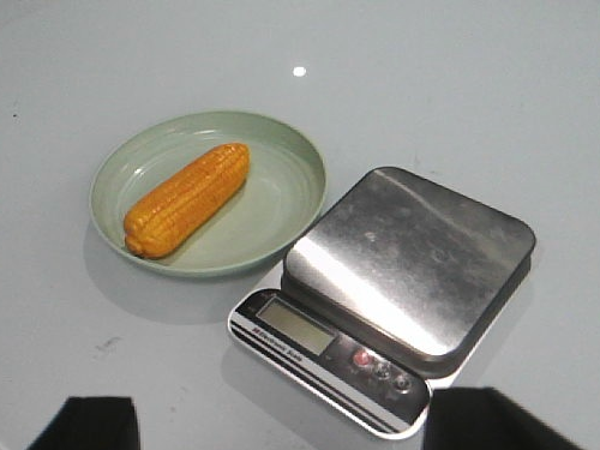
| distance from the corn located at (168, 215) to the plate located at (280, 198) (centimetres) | 10.3 |
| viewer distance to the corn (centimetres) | 44.5 |
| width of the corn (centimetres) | 4.2 |
